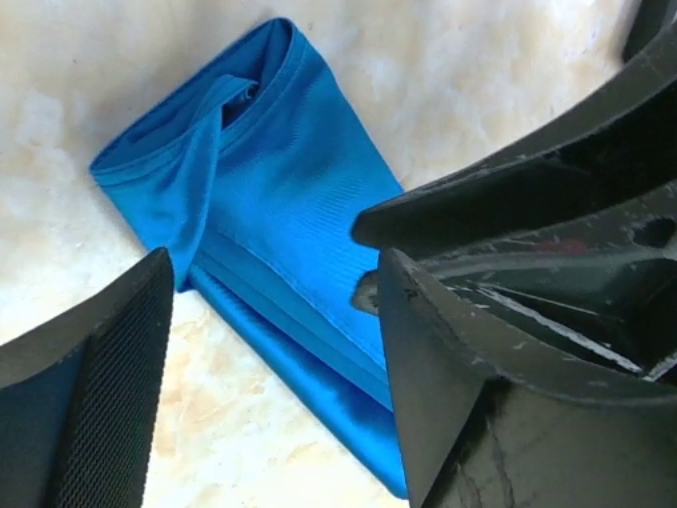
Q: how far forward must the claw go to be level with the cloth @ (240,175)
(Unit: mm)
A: About 60 millimetres.
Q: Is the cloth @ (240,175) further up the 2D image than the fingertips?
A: Yes.
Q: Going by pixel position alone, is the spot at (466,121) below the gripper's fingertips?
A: No.
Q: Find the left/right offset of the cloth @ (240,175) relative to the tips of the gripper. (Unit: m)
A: Best guess: 0.013 metres to the left.
